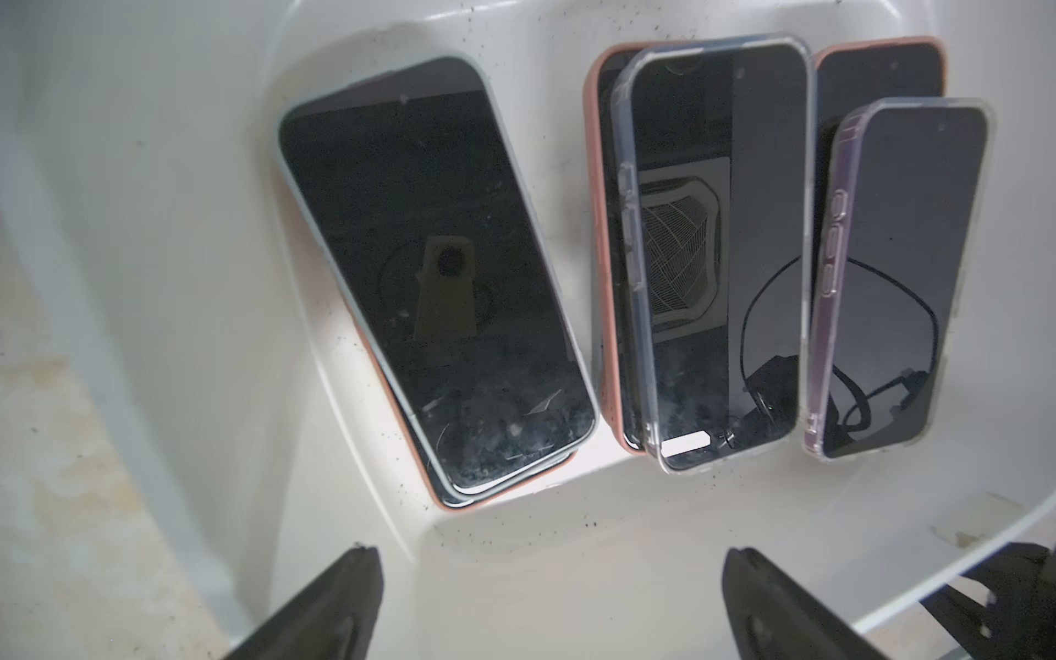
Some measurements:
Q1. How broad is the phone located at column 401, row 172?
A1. 2.8 inches.

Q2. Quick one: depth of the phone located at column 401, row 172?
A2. 4.8 inches.

